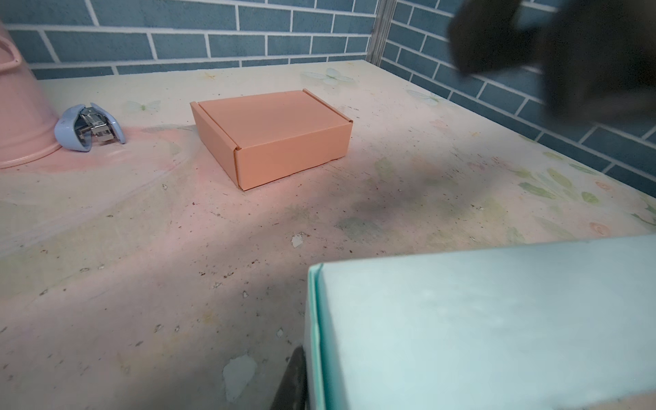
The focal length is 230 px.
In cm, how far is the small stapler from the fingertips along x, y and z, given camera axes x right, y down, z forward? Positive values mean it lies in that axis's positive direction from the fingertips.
(-23.6, -14.6, 13.7)
